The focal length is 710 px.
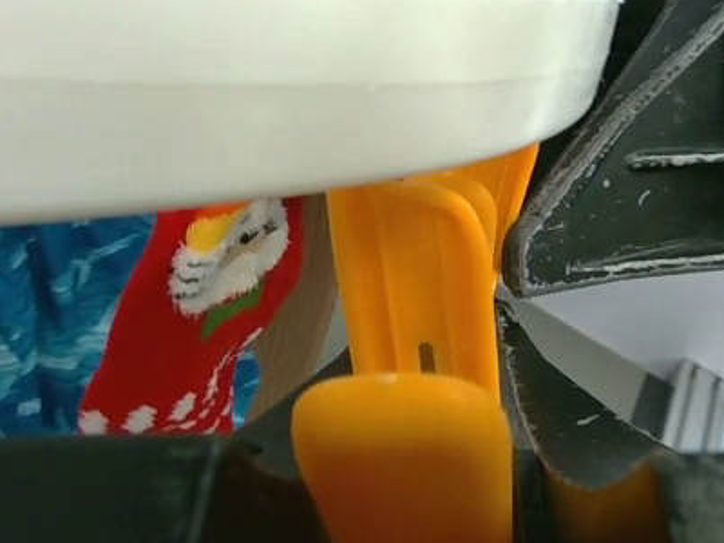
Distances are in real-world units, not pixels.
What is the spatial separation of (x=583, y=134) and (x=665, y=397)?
728 millimetres

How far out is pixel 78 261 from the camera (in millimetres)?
401

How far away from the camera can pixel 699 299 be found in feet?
2.614

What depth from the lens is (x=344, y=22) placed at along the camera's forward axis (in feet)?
0.184

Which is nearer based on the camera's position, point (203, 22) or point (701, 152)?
point (203, 22)

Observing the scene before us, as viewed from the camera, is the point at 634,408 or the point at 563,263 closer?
the point at 563,263

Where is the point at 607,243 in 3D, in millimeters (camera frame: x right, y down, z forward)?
(49, -6, 138)

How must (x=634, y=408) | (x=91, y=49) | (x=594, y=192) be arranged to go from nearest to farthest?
(x=91, y=49), (x=594, y=192), (x=634, y=408)

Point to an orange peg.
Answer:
(406,332)

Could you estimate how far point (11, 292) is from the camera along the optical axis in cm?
39.6

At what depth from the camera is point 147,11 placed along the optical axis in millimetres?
48

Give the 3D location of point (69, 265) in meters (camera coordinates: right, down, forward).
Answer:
(-0.157, -0.004, 0.401)

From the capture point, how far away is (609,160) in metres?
0.133

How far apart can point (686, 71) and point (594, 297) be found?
739 millimetres

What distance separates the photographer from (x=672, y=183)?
143 millimetres

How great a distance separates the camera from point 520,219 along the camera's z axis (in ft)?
0.413

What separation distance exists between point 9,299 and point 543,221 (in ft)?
1.140

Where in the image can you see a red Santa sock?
(198, 317)

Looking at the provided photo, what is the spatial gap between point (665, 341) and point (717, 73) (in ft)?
2.489
